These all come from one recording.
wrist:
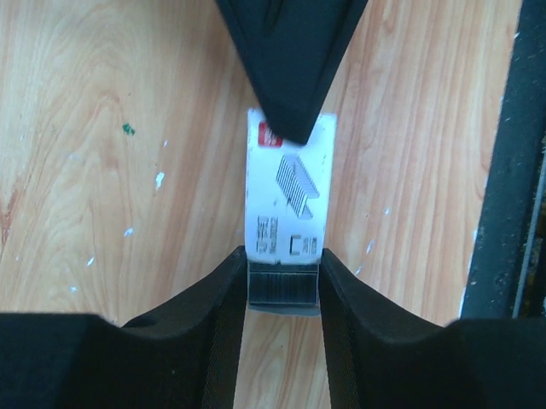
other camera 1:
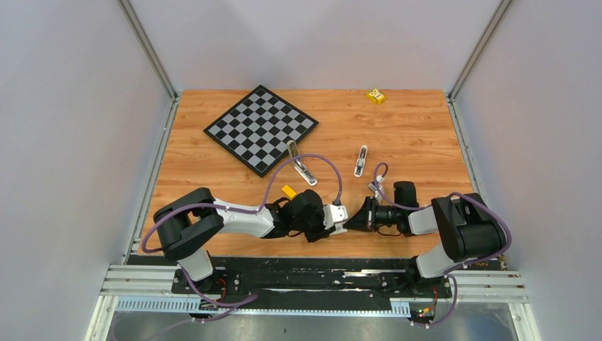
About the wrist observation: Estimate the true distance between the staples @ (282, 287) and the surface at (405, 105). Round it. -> 4 in
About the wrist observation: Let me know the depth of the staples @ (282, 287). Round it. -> 5 in
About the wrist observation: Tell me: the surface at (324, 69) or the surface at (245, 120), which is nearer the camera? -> the surface at (324, 69)
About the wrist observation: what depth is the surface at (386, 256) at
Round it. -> 6 in
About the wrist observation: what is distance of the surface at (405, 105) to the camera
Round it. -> 6 in
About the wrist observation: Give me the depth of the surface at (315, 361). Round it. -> 6 in
